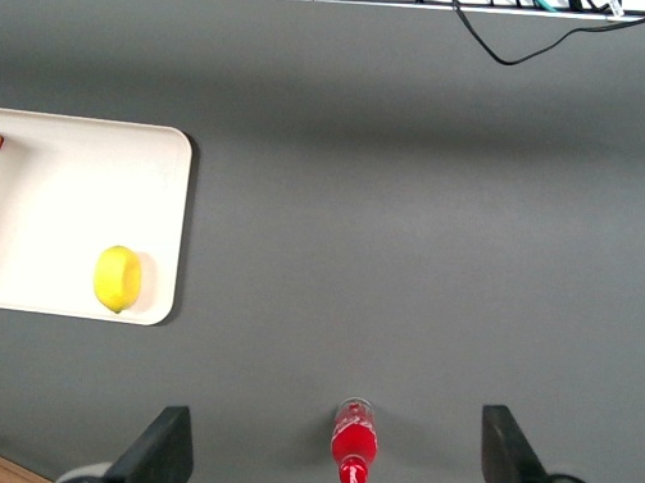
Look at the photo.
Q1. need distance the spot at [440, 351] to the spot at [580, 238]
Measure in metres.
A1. about 0.247 metres

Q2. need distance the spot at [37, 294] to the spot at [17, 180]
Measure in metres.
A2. about 0.161 metres

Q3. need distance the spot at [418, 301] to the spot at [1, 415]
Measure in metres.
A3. about 0.583 metres

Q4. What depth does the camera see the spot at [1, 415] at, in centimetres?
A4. about 69.6 centimetres

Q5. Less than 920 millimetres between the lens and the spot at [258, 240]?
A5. yes

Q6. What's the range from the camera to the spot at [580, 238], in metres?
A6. about 0.649 metres

